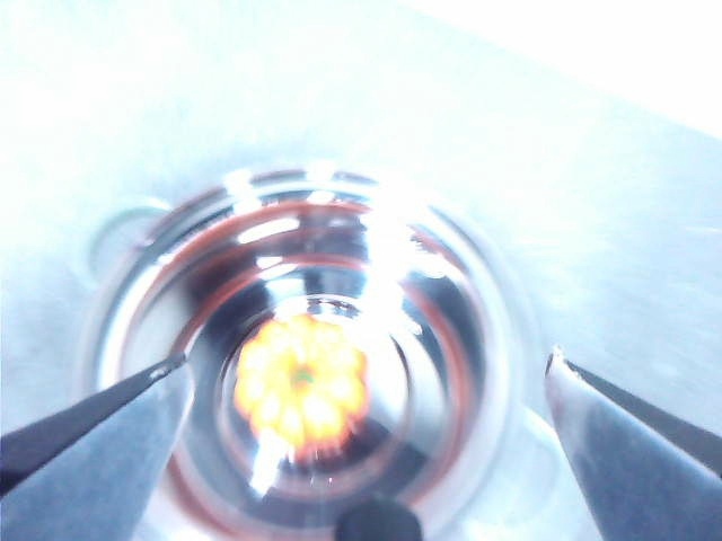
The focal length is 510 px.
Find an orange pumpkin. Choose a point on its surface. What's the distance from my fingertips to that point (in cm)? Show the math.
Where the fingertips would meet: pixel (369, 367), depth ≈ 13.4 cm
Orange pumpkin: pixel (299, 391), depth ≈ 27.6 cm
Ahead = object depth − fingertip depth = 27.6 − 13.4 = 14.2 cm
Right of the fingertips ≈ -3.8 cm
Down from the fingertips ≈ 4.1 cm
Distance = √(ahead² + right² + down²) = √(14.2² + (-3.8)² + 4.1²) = 15.3 cm
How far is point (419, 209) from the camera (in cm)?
28.9
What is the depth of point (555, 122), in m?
0.506
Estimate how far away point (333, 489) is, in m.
0.301
